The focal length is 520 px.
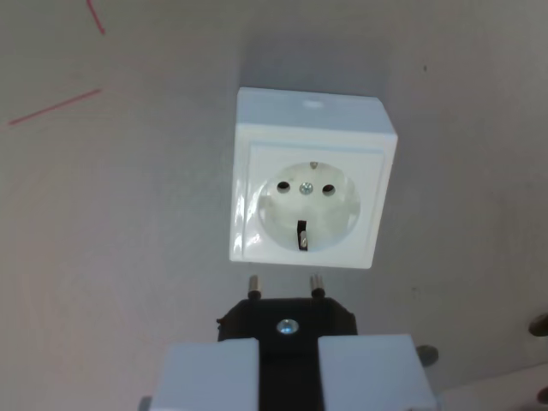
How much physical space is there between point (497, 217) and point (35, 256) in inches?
8.97

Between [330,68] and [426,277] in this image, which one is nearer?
[330,68]

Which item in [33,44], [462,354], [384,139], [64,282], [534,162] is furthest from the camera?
[462,354]

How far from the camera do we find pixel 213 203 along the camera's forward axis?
0.833 feet

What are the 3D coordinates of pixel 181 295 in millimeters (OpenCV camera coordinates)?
(-52, 46, 280)

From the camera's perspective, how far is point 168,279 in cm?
27.5

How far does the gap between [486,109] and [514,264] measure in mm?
88

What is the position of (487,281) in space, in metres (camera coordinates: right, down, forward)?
(0.107, 0.038, 0.281)

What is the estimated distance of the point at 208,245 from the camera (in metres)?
0.27

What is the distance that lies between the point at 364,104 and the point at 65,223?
0.497 ft

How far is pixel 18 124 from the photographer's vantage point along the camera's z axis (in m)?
0.23

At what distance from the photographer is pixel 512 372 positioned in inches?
12.35

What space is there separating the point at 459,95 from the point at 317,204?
0.08 meters

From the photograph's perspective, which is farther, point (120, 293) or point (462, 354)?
point (462, 354)

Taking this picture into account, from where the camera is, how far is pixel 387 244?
0.877 feet

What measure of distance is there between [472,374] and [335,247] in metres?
0.16

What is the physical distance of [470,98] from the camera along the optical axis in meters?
0.23

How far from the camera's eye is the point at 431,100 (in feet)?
0.76

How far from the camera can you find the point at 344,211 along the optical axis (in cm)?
21.1

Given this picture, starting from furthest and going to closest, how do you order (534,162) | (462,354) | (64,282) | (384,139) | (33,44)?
(462,354) → (64,282) → (534,162) → (33,44) → (384,139)

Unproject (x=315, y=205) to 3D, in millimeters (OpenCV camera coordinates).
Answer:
(14, -1, 218)

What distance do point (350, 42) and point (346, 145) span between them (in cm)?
5.5

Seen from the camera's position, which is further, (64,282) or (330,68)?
(64,282)
